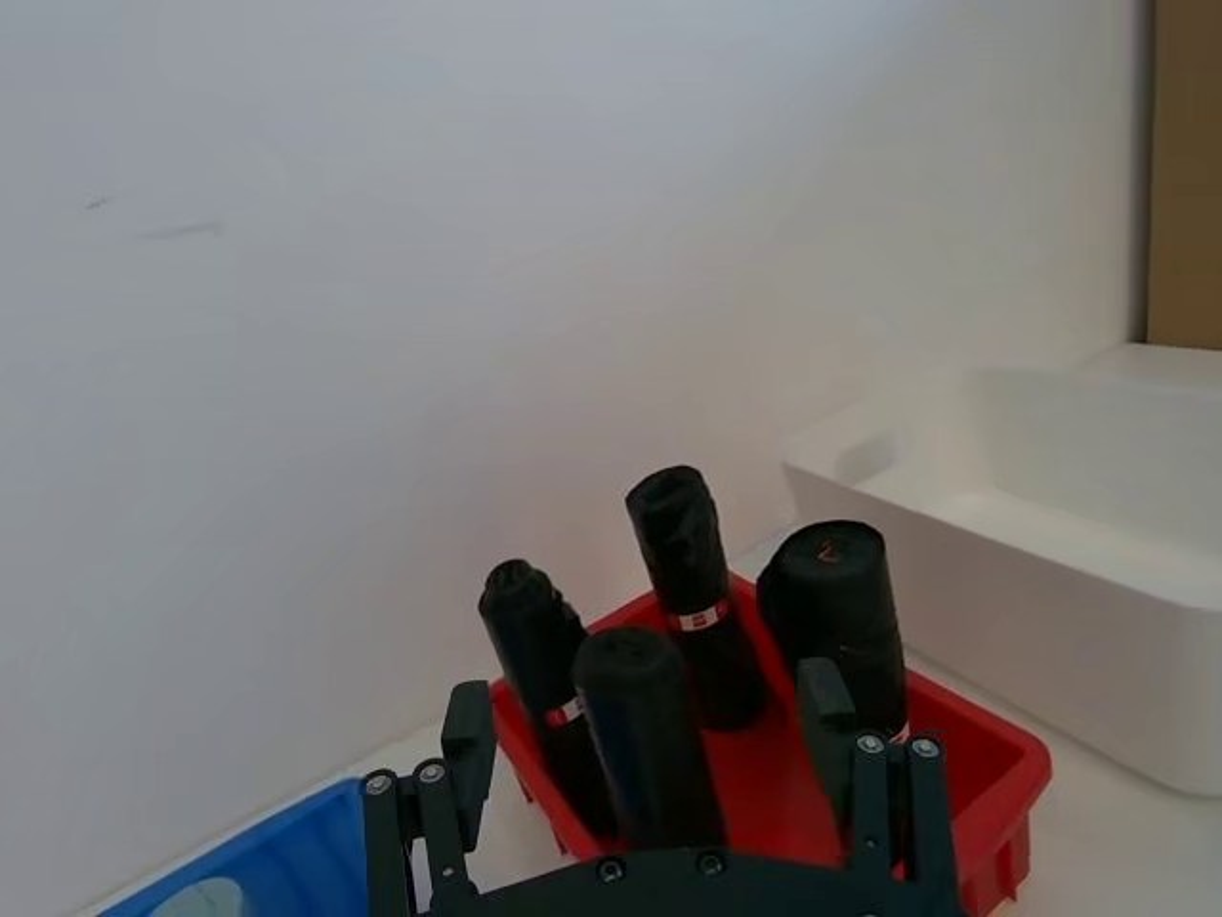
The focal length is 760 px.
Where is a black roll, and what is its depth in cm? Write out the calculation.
Position in the image: (631, 677)
Endpoints: (600, 753), (697, 728)
Span in pixels = sqrt((697 - 600)^2 + (753 - 728)^2) = 100 px
Real span ≈ 3.6 cm
Depth = focal length * real span / span in pixels = 760 * 3.6 / 100 = 27.4 cm
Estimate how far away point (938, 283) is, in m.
0.68
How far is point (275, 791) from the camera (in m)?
0.49
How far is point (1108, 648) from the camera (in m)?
0.33
